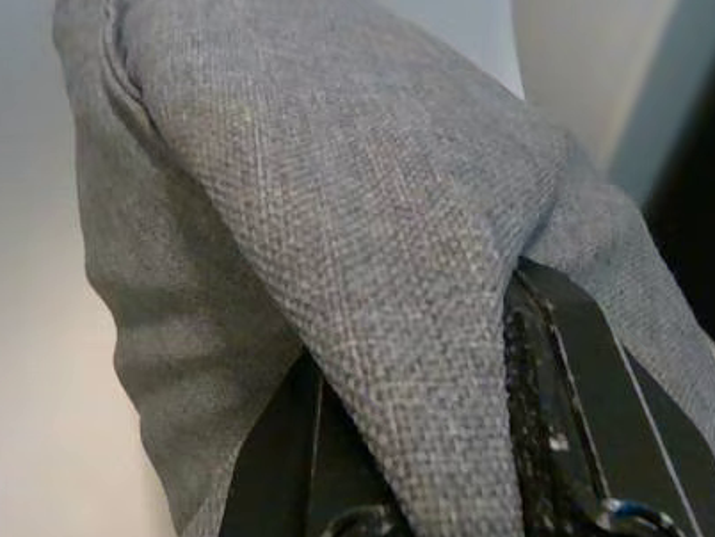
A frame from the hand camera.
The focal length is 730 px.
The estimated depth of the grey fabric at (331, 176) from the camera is 83 mm.
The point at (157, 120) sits 118 mm from the camera.
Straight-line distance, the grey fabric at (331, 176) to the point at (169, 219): 61 mm.
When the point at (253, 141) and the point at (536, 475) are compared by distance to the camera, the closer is the point at (536, 475).
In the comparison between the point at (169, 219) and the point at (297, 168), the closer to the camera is the point at (297, 168).
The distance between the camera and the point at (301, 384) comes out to 71 mm.
